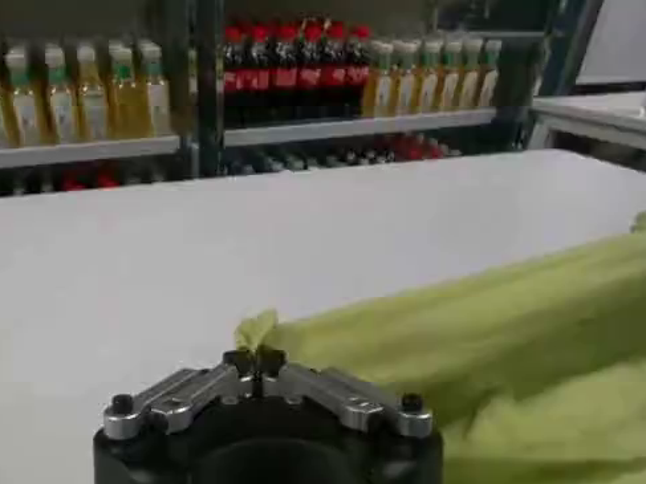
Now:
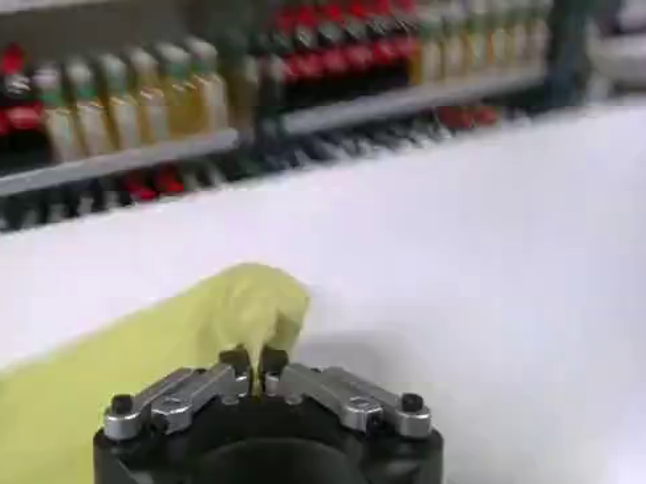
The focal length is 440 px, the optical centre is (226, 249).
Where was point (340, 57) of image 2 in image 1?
[289, 76]
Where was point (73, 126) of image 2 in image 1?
[5, 112]
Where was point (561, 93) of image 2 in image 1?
[505, 139]
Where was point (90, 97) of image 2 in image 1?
[26, 84]
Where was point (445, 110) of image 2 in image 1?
[394, 140]
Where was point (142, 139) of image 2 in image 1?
[79, 135]
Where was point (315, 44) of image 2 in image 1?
[265, 59]
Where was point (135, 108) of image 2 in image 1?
[74, 101]
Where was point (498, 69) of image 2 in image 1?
[446, 108]
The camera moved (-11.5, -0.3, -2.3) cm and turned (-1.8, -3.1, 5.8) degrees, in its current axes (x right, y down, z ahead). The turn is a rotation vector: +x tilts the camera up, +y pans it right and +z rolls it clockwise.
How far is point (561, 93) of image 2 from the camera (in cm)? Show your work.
In image 1: (505, 139)
Lens distortion: small
With the camera's turn undone = (505, 139) rotated by (1.8, 3.1, -5.8) degrees = (528, 90)
Shift in x = 528 - 561 = -33 px
Pixels from centre = 528 - 226 = 302 px
Depth = (focal length * move right - pixels from centre * move ahead) / shift = (440 * (-11.5) - 302 * (-2.3)) / (-33) = (-5060 - (-694.6)) / (-33) = -4365.4 / (-33) = 132.3 cm
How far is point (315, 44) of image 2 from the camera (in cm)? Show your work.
In image 1: (265, 59)
Lens distortion: small
With the camera's turn undone = (265, 59) rotated by (1.8, 3.1, -5.8) degrees = (269, 37)
Shift in x = 269 - 315 = -46 px
Pixels from centre = 269 - 226 = 43 px
Depth = (focal length * move right - pixels from centre * move ahead) / shift = (440 * (-11.5) - 43 * (-2.3)) / (-46) = (-5060 - (-98.9)) / (-46) = -4961.1 / (-46) = 107.9 cm
